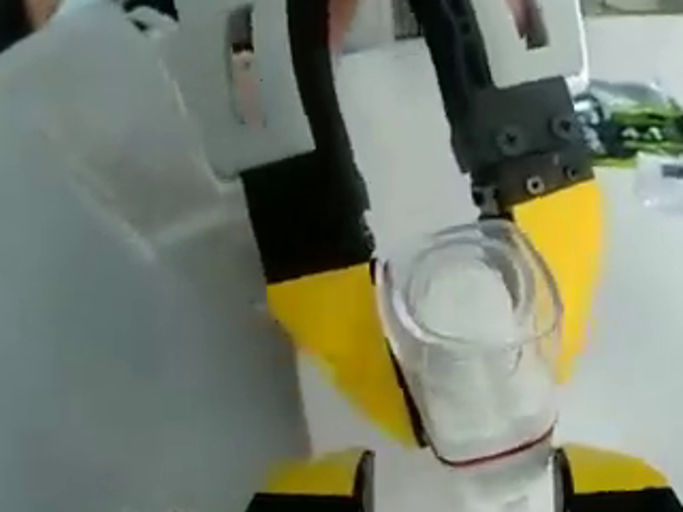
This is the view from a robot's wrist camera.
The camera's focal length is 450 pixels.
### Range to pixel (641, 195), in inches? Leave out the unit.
9.5

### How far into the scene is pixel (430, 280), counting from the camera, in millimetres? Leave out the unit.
74

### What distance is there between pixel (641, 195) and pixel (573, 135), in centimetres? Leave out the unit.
21.7

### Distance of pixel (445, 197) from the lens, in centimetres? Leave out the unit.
28.6

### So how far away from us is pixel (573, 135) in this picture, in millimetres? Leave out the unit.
78

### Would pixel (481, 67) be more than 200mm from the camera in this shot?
No

